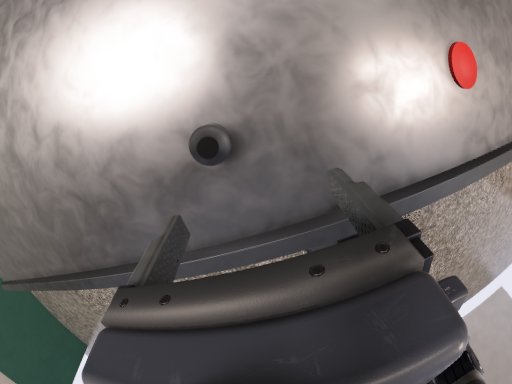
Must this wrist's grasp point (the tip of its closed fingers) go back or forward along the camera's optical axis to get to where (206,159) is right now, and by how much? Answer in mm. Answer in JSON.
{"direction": "forward", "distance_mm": 103}

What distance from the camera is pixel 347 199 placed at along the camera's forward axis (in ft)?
0.374

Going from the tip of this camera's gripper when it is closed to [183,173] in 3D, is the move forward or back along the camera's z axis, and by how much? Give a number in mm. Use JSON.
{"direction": "forward", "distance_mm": 136}

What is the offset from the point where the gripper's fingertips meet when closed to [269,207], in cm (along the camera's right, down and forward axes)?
(2.1, 1.3, 16.2)

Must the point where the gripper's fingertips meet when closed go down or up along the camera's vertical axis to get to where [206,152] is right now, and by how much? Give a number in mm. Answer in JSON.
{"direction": "up", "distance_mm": 55}

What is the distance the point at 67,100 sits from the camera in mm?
231

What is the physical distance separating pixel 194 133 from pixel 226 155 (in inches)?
1.87

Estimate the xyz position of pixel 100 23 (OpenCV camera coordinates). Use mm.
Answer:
(-220, -239, 188)

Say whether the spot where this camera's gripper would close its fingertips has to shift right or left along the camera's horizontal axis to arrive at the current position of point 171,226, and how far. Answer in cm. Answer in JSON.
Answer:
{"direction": "left", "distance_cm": 5.7}

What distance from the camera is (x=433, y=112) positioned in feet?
0.836

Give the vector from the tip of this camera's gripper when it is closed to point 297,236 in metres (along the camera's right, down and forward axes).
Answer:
(0.061, 0.054, 0.150)

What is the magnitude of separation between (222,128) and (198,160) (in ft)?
0.161

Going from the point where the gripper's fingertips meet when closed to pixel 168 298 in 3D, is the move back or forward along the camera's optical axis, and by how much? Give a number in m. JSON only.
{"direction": "back", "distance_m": 0.092}

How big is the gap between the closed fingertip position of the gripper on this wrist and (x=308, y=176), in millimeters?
164

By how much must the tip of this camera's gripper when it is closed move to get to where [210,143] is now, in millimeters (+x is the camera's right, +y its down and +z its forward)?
(-51, -65, 88)

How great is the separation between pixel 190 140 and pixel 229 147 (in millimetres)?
49

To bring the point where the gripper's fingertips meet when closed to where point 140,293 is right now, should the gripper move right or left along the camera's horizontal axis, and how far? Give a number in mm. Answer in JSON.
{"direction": "left", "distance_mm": 43}

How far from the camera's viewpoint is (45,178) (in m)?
0.283

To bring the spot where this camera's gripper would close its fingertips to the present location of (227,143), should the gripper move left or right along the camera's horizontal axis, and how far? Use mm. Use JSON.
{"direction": "left", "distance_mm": 33}

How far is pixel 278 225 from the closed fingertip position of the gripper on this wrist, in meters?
0.185
